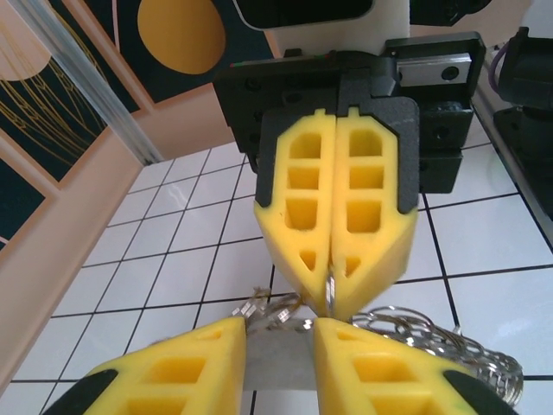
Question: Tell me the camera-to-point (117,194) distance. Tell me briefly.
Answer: About 781 mm.

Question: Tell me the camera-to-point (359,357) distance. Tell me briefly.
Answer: About 71 mm.

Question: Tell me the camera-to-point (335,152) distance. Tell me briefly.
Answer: About 111 mm.

